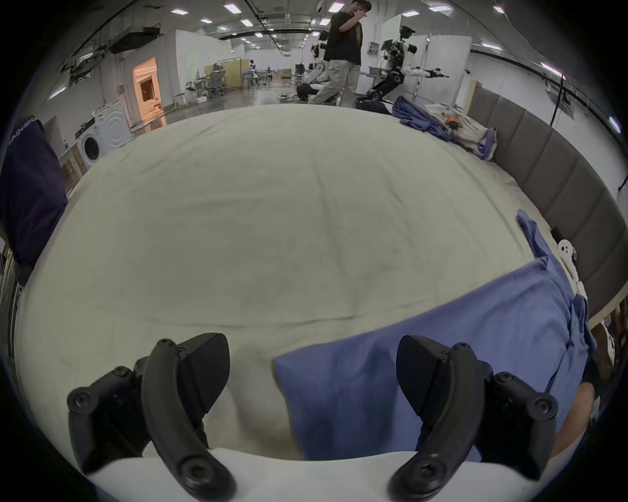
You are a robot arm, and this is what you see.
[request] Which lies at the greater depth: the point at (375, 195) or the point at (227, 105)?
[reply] the point at (227, 105)
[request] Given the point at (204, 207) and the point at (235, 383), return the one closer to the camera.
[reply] the point at (235, 383)
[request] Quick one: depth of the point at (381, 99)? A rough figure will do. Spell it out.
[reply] sixty-six inches
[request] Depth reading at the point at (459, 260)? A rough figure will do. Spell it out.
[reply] six inches
